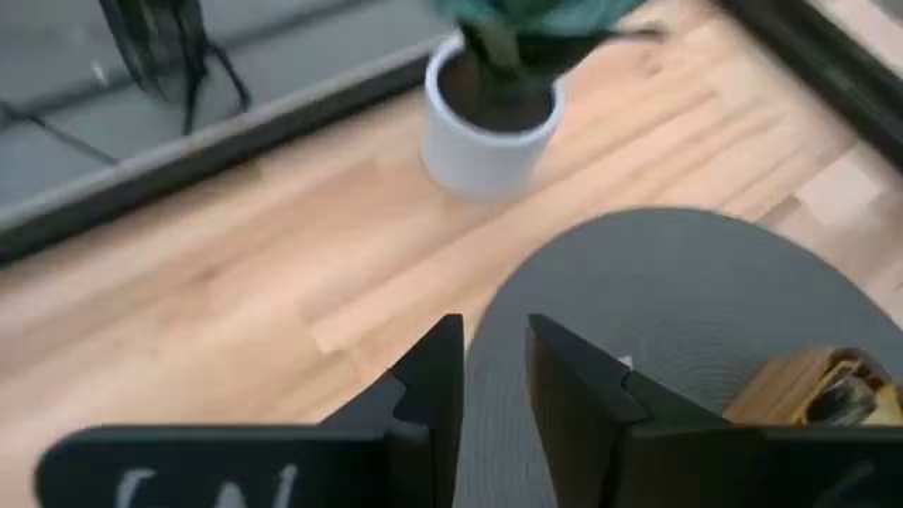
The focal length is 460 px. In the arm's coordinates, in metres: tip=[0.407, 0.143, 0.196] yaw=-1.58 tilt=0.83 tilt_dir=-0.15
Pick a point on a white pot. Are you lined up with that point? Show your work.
White pot: pixel (481, 161)
Going straight down, the gripper lands at: (423, 432)
Gap right in the image ~ 0.027 m
Gap up in the image ~ 0.163 m
Image right, in the arm's axes = (cos(yaw), sin(yaw)) = (cos(-1.58), sin(-1.58)) = (-0.009, -1.000)
Image up, in the arm's axes = (-sin(yaw), cos(yaw)) = (1.000, -0.009)
Move = gap right * image right + gap up * image up = 0.027 * (-0.009, -1.000) + 0.163 * (1.000, -0.009) = (0.163, -0.028) m
Target = tip + move = (0.407, 0.143) + (0.163, -0.028) = (0.570, 0.115) m
Length of the move = sqrt(0.163**2 + (-0.028)**2) = 0.165 m
Lined up (within 0.02 m)? 0.165 >= 0.02, so no
